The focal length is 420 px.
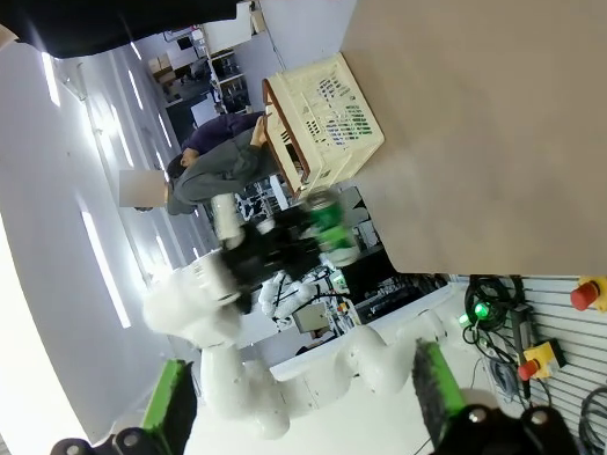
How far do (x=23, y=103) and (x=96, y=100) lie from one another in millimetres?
2013

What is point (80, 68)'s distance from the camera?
13.937ft

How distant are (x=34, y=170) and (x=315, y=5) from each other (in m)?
2.73

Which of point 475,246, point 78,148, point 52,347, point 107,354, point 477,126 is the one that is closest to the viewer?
point 477,126

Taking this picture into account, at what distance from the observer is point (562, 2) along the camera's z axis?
32.7 centimetres

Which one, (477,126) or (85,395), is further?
(85,395)

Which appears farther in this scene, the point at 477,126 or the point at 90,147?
the point at 90,147

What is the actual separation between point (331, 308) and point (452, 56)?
339.5 centimetres

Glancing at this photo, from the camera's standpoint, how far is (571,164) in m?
0.43

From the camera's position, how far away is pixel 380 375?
3.243ft

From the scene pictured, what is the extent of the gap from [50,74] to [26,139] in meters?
1.16

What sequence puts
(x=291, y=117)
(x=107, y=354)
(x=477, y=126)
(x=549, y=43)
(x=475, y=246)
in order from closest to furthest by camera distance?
(x=549, y=43) → (x=477, y=126) → (x=475, y=246) → (x=291, y=117) → (x=107, y=354)

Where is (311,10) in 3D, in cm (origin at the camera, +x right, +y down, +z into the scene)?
(6.4, -205.8, 359.1)

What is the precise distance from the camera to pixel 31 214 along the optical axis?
7.658 feet

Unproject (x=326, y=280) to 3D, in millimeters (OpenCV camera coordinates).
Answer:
(188, 443, 3445)

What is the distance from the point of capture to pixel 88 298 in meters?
2.72

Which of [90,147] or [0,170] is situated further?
[90,147]

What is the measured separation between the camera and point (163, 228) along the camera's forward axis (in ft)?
17.66

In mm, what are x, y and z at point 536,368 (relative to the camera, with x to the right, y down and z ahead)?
(518, 309, 785)

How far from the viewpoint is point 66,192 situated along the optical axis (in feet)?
9.77

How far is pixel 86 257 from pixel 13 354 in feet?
3.84

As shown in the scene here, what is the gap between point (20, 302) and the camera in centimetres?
192.1

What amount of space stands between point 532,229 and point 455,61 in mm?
276
